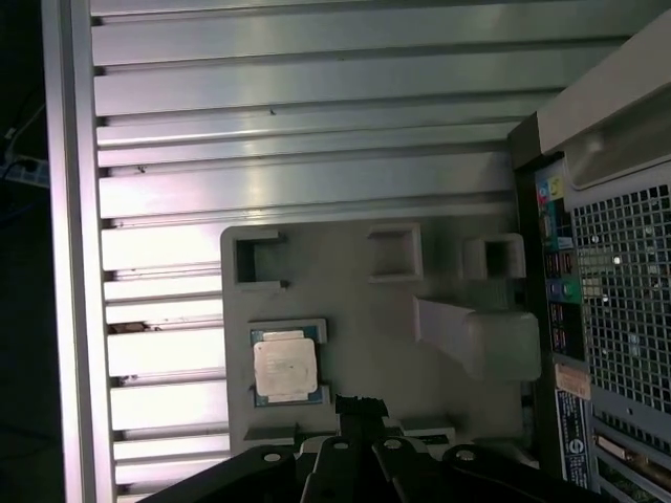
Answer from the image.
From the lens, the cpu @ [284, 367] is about 11.4 inches away.
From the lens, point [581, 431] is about 11.5 inches away.
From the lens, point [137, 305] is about 12.2 inches away.
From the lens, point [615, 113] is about 7.8 inches away.
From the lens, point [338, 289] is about 12.1 inches away.
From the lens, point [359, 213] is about 12.5 inches away.
